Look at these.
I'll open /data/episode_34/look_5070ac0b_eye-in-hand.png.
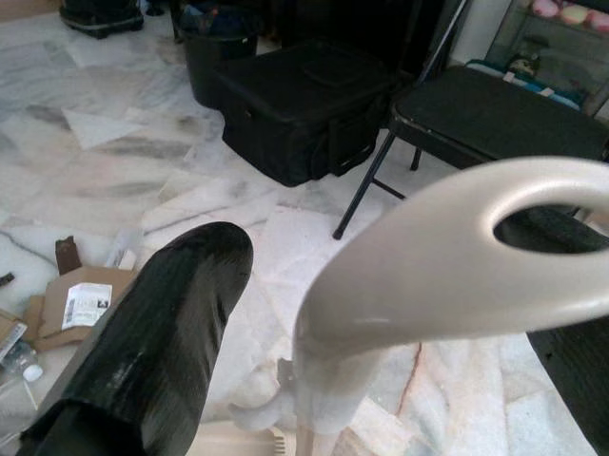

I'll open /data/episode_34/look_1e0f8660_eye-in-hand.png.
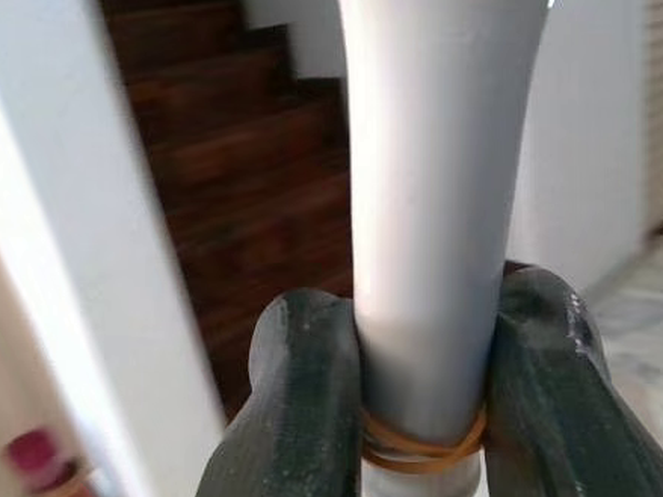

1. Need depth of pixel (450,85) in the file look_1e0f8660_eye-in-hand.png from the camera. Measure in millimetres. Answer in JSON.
{"answer_mm": 63}
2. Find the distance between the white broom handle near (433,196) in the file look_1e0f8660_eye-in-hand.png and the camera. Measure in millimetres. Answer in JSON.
{"answer_mm": 69}
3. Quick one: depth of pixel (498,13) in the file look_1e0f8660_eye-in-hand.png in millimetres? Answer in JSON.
{"answer_mm": 61}
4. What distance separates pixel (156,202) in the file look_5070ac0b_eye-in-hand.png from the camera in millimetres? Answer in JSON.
{"answer_mm": 1028}
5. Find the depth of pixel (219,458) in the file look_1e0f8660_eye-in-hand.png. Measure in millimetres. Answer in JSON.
{"answer_mm": 66}
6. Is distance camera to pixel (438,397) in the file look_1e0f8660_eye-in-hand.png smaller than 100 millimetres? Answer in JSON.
{"answer": true}
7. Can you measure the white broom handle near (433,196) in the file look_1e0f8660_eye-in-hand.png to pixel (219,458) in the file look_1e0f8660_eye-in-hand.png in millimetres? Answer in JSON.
{"answer_mm": 37}
